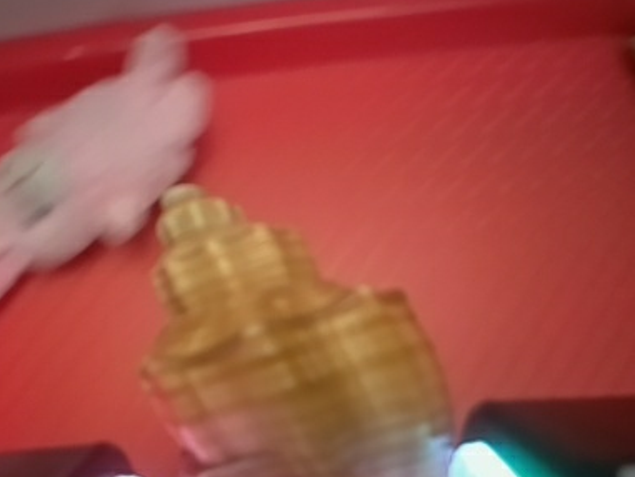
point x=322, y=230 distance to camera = 19.4 centimeters.
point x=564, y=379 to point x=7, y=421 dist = 18.9 centimeters.
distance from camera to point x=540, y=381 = 18.5 centimeters.
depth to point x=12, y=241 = 17.2 centimeters.
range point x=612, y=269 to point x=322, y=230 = 10.6 centimeters.
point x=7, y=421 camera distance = 17.1 centimeters.
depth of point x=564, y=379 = 18.5 centimeters.
